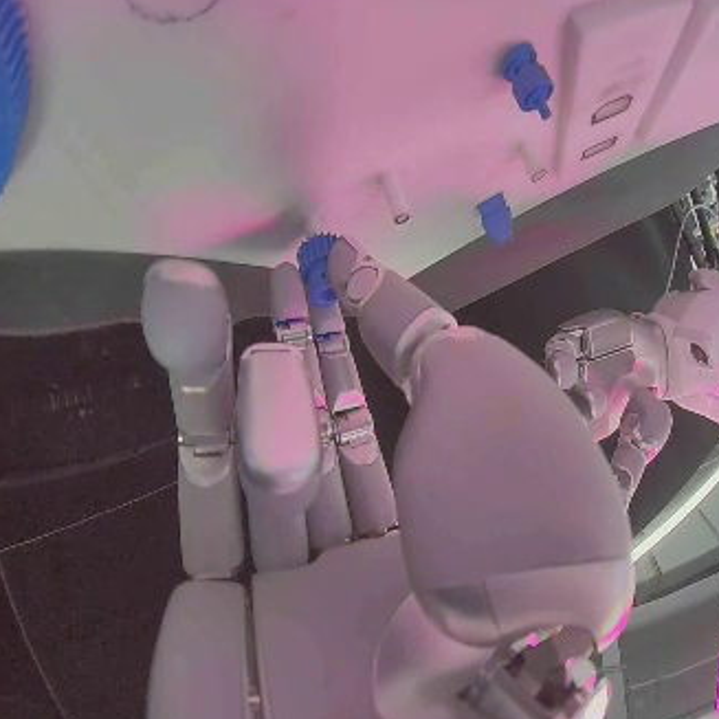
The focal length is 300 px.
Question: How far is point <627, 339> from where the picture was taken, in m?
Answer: roughly 0.153 m

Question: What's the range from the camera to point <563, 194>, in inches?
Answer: roughly 7.8 in

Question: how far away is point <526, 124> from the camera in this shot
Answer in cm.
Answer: roughly 10.8 cm

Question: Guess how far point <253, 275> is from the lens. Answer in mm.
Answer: roughly 166 mm

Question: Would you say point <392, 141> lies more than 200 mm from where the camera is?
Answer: no

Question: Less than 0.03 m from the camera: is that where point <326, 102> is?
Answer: no

